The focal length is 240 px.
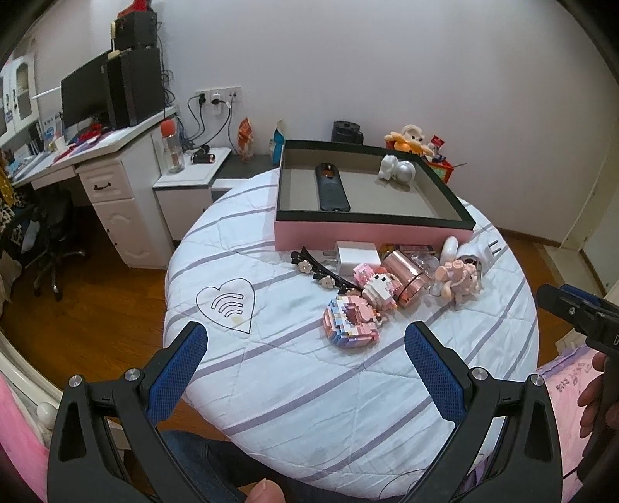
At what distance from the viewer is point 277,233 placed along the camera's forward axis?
0.275m

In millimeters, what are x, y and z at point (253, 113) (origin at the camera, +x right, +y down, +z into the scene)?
(-256, -713, 1042)

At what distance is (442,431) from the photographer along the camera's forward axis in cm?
14.3

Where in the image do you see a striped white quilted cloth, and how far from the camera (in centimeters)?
[302, 387], 18.1 centimeters

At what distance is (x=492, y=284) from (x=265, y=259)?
32.6 centimetres

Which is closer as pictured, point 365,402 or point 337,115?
point 365,402

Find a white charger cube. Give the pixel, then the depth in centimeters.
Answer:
(356, 259), 26.4 centimeters

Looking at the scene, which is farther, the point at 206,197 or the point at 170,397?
the point at 206,197

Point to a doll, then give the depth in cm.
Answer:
[459, 277], 22.7 cm

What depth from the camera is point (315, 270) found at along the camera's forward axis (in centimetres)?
26.9

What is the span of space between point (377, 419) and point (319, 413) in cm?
5.1

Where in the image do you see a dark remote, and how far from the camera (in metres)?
(332, 188), 0.370 metres

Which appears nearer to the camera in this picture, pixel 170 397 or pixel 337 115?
pixel 170 397

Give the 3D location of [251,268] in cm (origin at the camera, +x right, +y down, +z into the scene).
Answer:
(-6.0, 1.6, 26.9)

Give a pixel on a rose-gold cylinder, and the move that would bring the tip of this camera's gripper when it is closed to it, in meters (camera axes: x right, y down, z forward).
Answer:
(408, 281), offset (0.108, -0.007, 0.097)

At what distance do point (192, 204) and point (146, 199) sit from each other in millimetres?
228

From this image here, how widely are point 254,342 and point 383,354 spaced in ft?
0.402

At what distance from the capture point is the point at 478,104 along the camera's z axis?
87.0 cm

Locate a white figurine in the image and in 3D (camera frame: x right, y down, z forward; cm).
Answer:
(397, 167), at (17.6, -16.4, 40.5)

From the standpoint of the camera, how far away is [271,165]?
1103 millimetres

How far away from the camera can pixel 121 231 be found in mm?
901

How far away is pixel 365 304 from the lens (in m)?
0.226

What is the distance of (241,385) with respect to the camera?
7.04 inches
